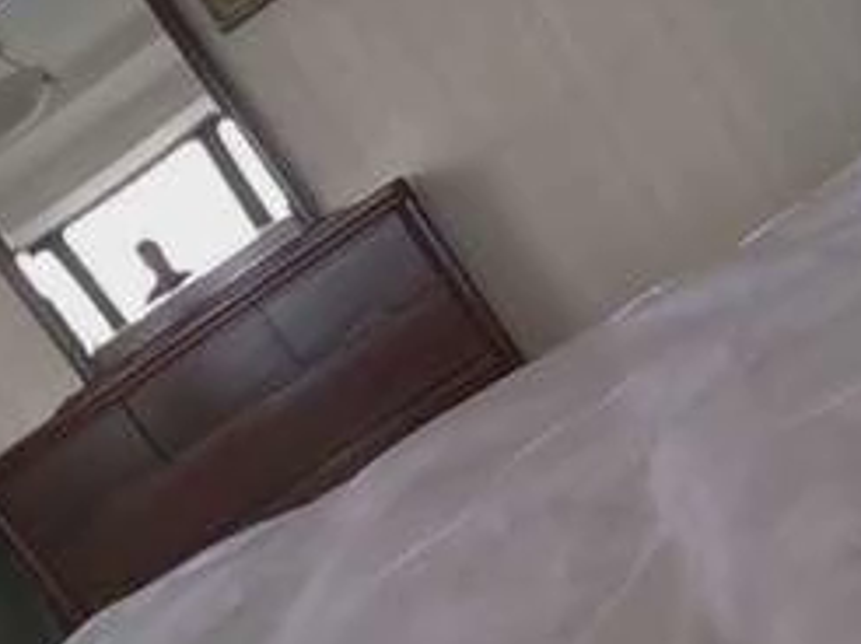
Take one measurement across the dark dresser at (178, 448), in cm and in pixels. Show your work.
Physical size ≈ 113.8 cm
Edge pixels: (17, 555), (458, 264)
Size in the image = sqrt((458 - 17)^2 + (555 - 264)^2) = 528 px
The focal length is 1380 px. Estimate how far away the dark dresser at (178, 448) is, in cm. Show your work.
Distance from the camera = focal length * physical size / size in the image = 1380 * 113.8 / 528 = 297.4 cm
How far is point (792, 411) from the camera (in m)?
0.66
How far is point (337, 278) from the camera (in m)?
2.86
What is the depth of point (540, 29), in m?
3.21
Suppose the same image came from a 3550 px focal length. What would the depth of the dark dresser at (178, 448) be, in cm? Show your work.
Distance from the camera = focal length * physical size / size in the image = 3550 * 113.8 / 528 = 765.1 cm
